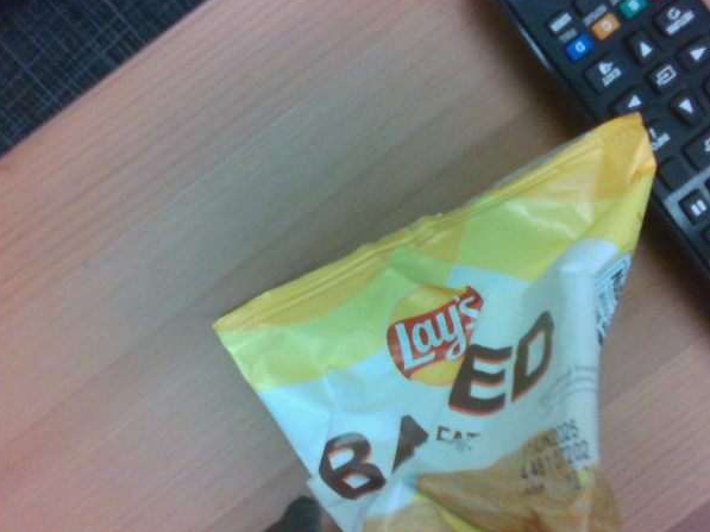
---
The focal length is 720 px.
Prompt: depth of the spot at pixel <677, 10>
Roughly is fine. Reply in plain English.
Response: I'd estimate 190 mm.

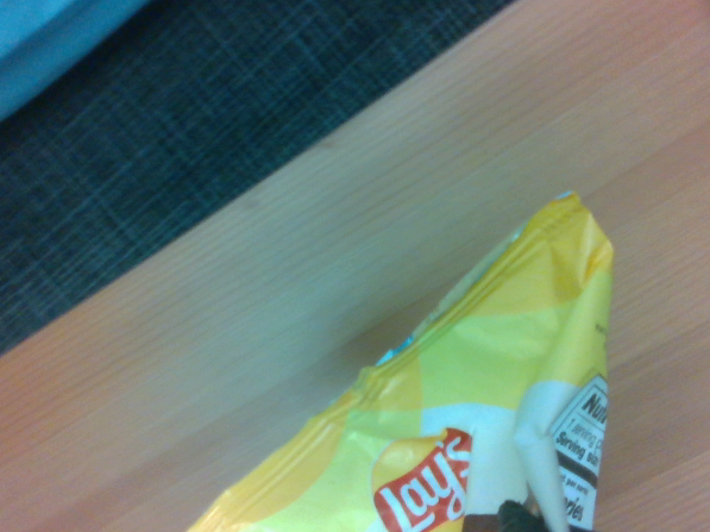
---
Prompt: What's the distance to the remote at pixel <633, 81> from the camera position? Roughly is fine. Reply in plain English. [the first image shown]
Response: About 193 mm from the camera.

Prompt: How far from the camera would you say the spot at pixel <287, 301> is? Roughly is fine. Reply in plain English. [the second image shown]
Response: Depth: 268 mm.

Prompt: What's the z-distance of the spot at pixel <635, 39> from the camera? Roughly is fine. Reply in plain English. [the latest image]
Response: The depth is 237 mm.

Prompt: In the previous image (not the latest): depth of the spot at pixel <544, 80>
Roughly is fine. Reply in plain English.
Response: 213 mm from the camera.

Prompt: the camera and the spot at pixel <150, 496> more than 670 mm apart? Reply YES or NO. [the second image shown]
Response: NO

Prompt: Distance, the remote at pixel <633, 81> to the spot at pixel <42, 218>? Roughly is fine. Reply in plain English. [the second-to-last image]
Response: 169 mm or so.

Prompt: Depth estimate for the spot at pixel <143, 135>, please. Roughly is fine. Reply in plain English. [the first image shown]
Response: Depth: 210 mm.

